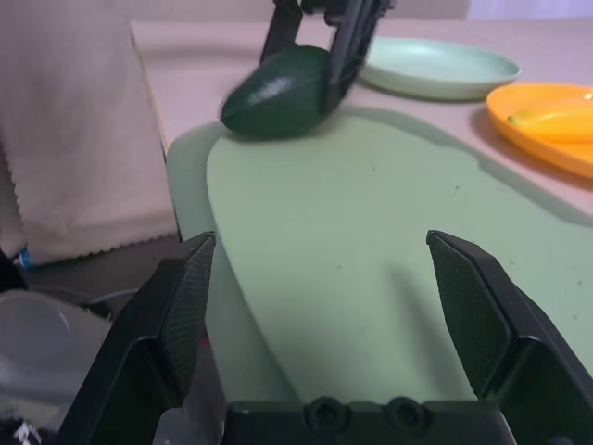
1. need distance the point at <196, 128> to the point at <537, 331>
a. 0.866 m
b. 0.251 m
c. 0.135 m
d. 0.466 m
b. 0.251 m
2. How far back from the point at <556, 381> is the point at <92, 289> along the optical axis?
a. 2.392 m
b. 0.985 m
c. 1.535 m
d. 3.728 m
b. 0.985 m
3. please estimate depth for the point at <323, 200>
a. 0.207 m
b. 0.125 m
a. 0.207 m
